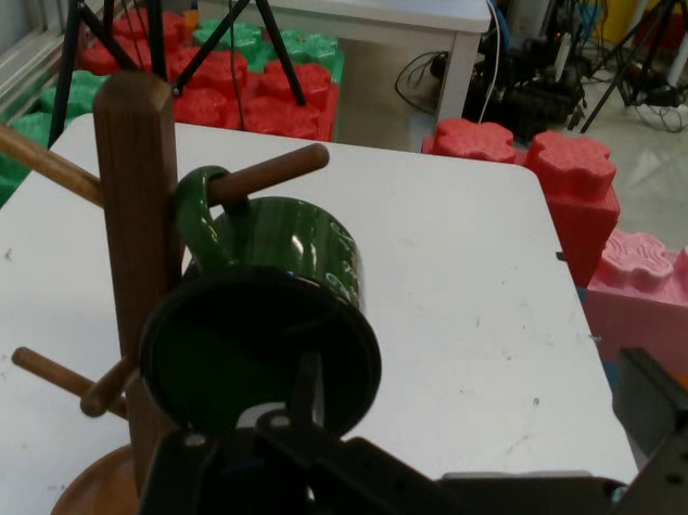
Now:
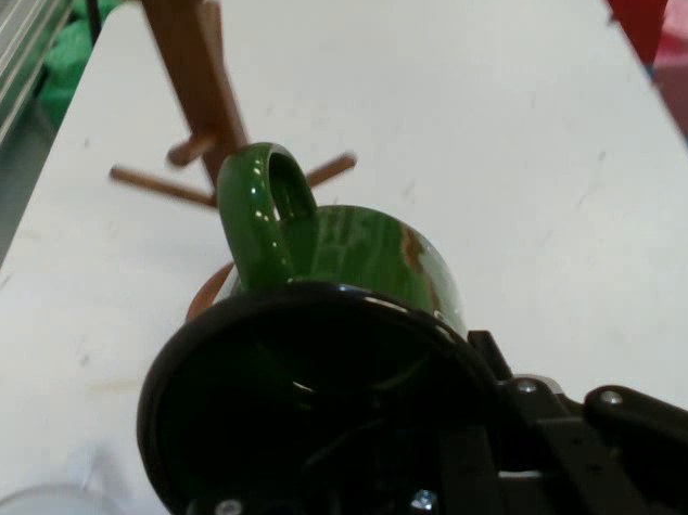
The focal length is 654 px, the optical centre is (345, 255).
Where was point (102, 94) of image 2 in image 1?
[42, 203]
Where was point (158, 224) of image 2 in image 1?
hidden
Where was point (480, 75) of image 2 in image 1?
[431, 280]
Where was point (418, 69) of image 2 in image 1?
[372, 258]
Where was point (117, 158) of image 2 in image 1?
[37, 280]
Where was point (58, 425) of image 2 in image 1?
out of view
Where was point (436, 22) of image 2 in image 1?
[398, 214]
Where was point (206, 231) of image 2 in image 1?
hidden
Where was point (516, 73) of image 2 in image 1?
[465, 287]
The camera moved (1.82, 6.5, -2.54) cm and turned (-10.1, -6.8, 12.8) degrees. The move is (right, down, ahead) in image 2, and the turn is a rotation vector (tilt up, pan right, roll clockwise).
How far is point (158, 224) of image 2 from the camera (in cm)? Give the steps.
Same point in image 1: hidden, so can't triangulate
Depth by eye ≈ 59.2 cm
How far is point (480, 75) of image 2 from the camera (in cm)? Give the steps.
Same point in image 1: (431, 280)
Lens distortion: small
With the camera's turn undone = (431, 280) rotated by (10.1, 6.8, -12.8) degrees = (503, 135)
Disparity in y = 135 - 75 = 60 px
Pixels from centre = 135 - 255 = -120 px
Depth = (focal length · move down - pixels from centre · move ahead) / disparity = (654 · 6.5 - (-120) · (-2.54)) / 60 = (4251 - 304.8) / 60 = 3946.2 / 60 = 65.8 cm
